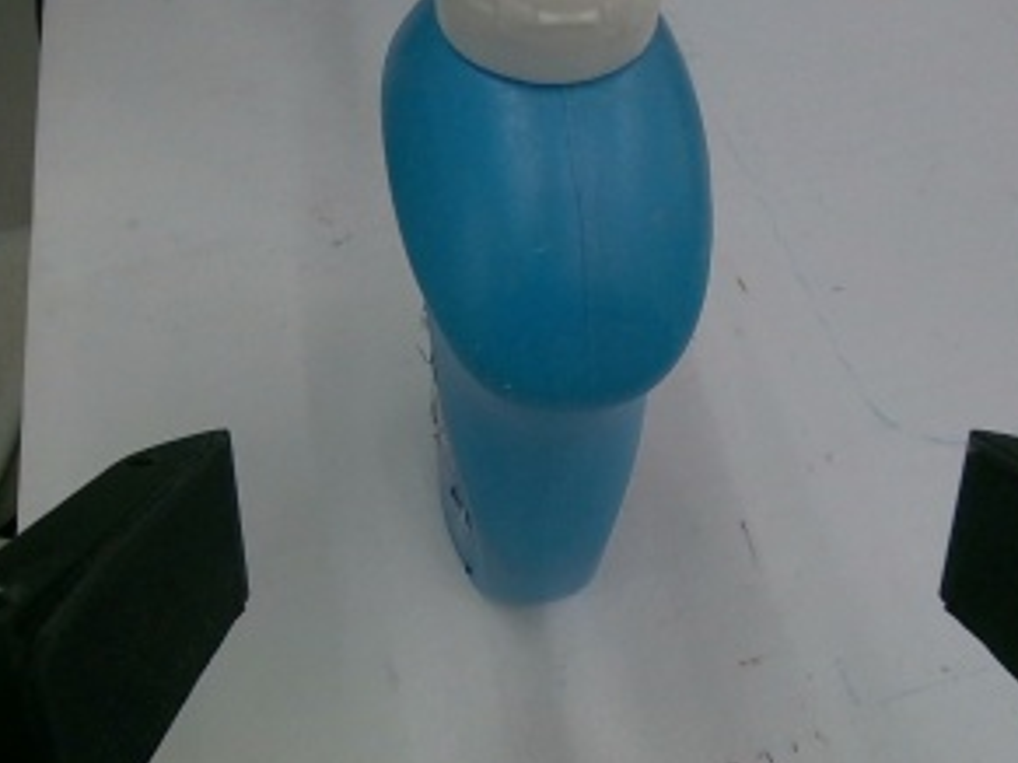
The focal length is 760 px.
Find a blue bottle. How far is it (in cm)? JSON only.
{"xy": [554, 292], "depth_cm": 11.1}
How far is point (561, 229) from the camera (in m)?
0.109
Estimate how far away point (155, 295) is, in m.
0.296
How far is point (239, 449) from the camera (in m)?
0.267
